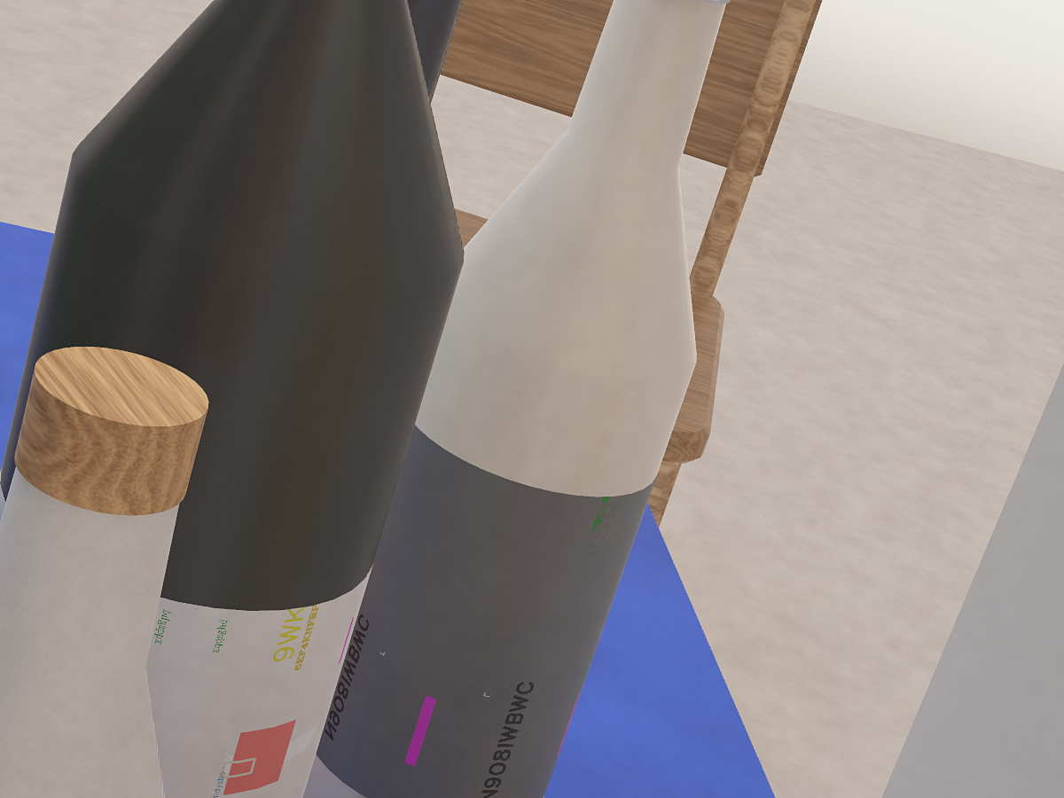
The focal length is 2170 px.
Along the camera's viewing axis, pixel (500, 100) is 4.53 metres out.
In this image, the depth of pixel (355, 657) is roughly 0.63 metres.
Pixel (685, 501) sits 2.88 metres from the camera.
